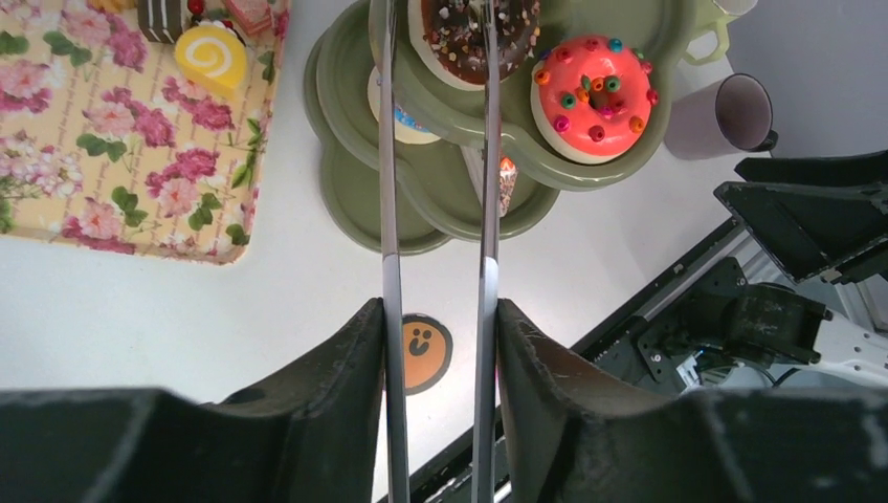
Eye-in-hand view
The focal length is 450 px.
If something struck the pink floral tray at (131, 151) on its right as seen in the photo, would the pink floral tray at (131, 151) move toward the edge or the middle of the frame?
the edge
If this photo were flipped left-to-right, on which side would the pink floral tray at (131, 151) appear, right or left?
right
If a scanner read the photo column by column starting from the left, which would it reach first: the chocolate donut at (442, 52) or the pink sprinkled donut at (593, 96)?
the chocolate donut
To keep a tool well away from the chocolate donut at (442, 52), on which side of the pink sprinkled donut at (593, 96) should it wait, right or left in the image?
right
